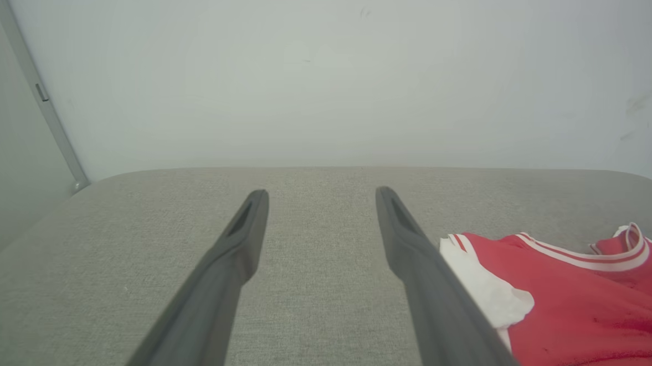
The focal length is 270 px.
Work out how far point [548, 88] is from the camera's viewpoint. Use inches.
23.1 in
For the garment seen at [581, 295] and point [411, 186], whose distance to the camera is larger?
Point [411, 186]
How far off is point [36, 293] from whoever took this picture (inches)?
9.8 in
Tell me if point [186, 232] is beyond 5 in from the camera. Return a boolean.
True
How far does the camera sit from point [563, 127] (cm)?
63.6 cm
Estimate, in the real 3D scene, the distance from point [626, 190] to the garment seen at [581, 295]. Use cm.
38.7 cm
